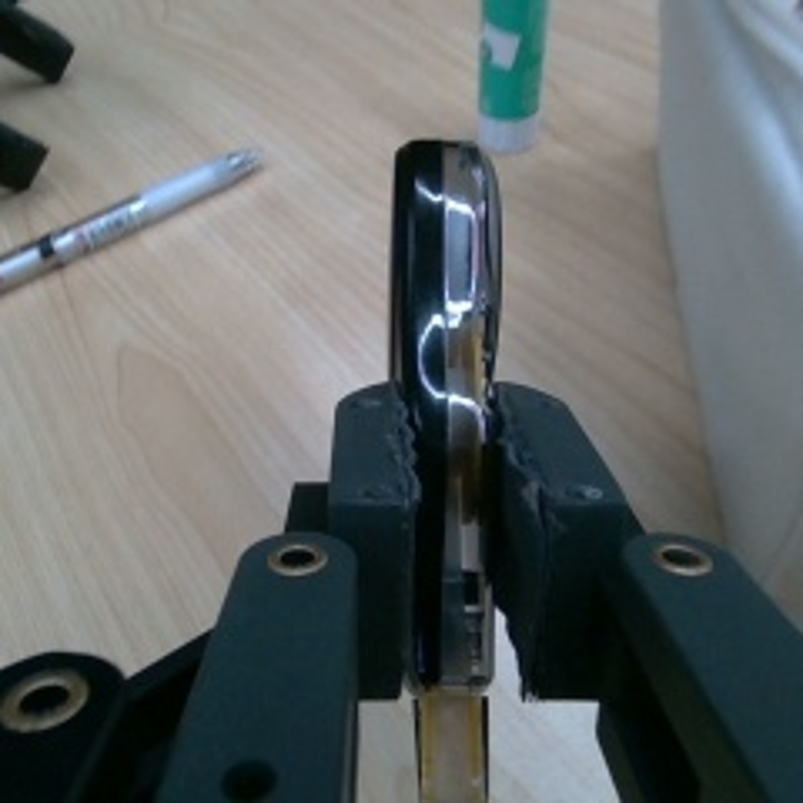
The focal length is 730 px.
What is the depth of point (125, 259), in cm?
27.2
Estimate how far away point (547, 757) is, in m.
0.154
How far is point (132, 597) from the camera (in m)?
0.184
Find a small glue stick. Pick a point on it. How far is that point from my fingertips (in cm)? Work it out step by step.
Where the fingertips would meet: at (443, 443), depth ≈ 11.2 cm
Small glue stick: at (520, 48), depth ≈ 26.4 cm
Ahead = object depth - fingertip depth = 26.4 - 11.2 = 15.2 cm
Right of the fingertips ≈ 4.0 cm
Down from the fingertips ≈ -13.5 cm
Total distance = √(ahead² + right² + down²) = √(15.2² + 4.0² + (-13.5)²) = 20.7 cm
